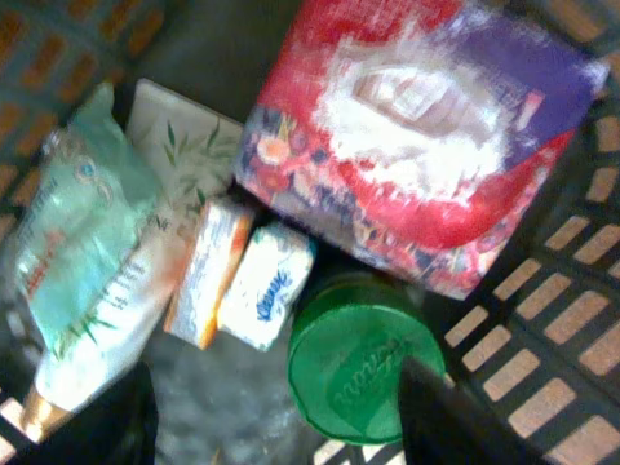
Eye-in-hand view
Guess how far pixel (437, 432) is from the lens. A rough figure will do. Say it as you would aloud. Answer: seventy-two millimetres
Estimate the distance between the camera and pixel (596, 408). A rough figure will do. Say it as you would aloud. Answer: one hundred fifty-three millimetres
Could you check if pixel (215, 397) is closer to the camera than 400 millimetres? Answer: yes
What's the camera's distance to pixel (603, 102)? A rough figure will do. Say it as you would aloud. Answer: two hundred eight millimetres
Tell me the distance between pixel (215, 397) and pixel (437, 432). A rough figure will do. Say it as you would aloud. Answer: two hundred thirty-one millimetres
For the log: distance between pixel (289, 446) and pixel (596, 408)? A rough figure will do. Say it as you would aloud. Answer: one hundred eighty-four millimetres
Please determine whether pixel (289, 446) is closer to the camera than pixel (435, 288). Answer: no
